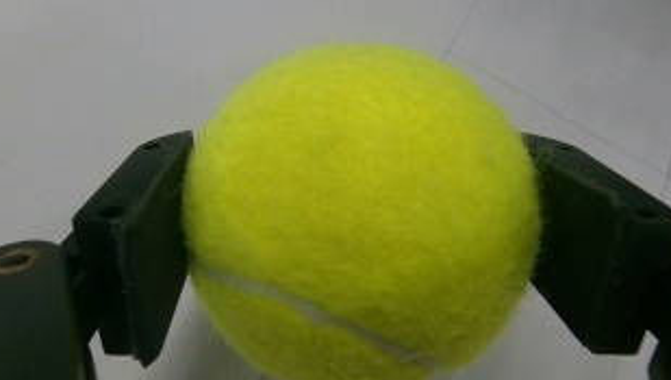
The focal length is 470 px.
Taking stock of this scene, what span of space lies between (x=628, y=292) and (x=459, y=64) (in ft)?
0.380

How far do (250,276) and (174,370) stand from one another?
0.059m

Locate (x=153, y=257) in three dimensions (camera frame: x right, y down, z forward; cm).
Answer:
(-3.2, 1.2, 8.2)

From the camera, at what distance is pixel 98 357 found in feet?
0.389

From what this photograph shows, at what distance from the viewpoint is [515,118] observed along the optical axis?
0.173 metres

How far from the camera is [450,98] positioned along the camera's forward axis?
8.6 centimetres

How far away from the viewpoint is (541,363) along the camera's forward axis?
0.463 ft

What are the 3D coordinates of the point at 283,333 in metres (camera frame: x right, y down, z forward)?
(-0.009, 0.025, 0.082)

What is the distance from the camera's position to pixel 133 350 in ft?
0.261

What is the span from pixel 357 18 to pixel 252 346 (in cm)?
13.1

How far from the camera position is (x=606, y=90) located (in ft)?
0.610

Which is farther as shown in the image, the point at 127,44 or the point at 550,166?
the point at 127,44

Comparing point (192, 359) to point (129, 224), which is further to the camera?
point (192, 359)

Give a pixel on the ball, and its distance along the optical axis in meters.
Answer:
[361,196], 0.078 meters

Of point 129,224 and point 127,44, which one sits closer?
point 129,224

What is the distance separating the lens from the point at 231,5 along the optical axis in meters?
0.168

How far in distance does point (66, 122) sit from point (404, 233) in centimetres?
11.6

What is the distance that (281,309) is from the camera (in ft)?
0.264
